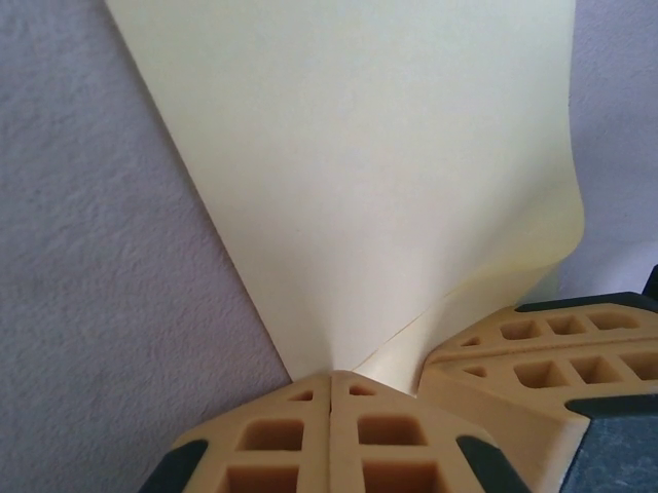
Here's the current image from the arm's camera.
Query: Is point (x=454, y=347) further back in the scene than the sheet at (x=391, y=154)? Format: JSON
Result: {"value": true}
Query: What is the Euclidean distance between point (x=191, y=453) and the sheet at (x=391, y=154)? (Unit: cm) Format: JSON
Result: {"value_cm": 6.2}
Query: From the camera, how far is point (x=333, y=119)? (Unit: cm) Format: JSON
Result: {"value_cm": 6.9}
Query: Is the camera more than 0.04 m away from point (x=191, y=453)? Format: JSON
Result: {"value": true}
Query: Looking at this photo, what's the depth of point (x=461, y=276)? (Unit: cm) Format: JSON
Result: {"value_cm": 10.7}
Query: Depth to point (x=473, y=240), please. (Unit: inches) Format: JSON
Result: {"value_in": 4.1}
